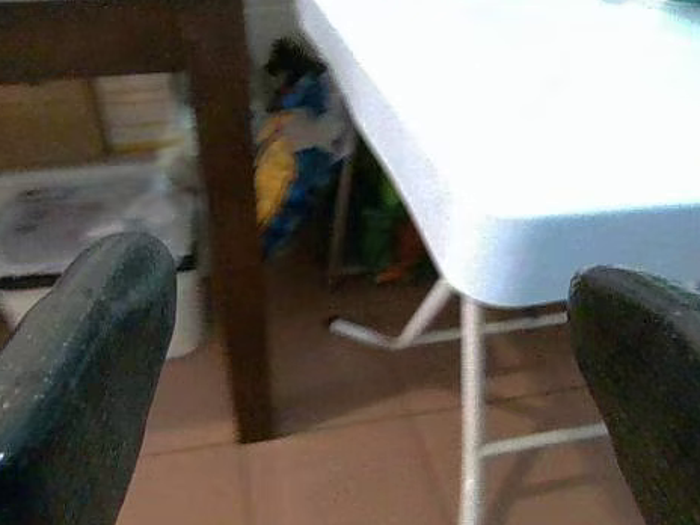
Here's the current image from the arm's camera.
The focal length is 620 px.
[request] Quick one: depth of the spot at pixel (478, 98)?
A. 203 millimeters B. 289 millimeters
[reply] B
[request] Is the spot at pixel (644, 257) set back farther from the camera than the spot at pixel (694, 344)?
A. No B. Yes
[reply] B
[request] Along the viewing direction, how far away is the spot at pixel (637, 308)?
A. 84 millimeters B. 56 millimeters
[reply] A
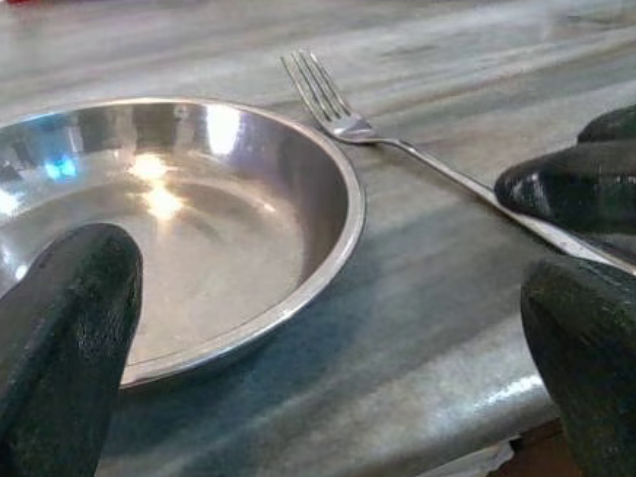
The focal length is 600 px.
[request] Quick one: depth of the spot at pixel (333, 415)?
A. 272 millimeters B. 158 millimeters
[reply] B
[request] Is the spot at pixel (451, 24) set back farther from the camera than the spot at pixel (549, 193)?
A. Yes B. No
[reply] A
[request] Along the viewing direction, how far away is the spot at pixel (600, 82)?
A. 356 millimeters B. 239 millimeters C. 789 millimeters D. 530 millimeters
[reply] A
